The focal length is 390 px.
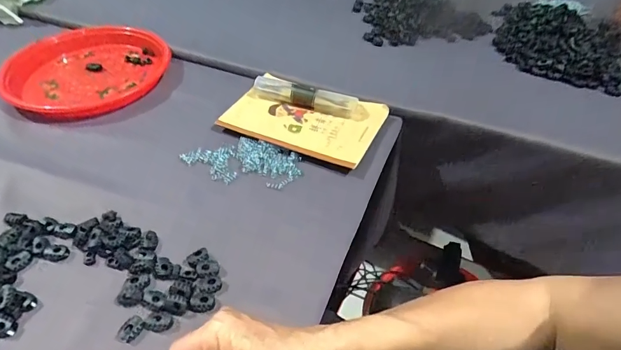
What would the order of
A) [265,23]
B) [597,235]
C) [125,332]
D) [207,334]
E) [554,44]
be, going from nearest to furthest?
[207,334]
[125,332]
[597,235]
[554,44]
[265,23]

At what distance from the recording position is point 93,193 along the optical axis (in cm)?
46.7

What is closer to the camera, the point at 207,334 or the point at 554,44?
the point at 207,334

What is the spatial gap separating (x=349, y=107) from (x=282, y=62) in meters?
0.837

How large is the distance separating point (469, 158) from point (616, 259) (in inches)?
10.14

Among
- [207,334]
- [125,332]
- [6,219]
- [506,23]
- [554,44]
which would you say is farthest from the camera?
[506,23]

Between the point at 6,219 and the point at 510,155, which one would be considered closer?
the point at 6,219

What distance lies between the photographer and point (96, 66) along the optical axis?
65.4 centimetres

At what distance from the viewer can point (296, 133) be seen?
1.786ft

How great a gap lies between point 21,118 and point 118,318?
0.385 m

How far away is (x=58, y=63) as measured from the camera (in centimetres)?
66.5

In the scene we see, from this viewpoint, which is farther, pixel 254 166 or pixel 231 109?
pixel 231 109

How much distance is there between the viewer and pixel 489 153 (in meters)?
0.580

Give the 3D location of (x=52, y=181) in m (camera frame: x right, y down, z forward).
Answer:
(-0.317, 0.007, 0.475)

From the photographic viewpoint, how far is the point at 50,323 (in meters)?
0.355

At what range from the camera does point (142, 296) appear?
37.2cm

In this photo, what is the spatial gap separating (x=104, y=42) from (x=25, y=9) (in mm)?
316

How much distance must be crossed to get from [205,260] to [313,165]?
184 millimetres

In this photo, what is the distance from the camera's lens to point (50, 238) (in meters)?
0.415

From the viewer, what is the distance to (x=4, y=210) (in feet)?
1.452

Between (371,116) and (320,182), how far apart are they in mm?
145

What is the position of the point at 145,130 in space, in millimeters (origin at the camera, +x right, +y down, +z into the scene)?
(-236, -64, 555)

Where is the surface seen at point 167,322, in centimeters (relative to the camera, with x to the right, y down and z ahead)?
(-13.0, 13.3, 35.6)
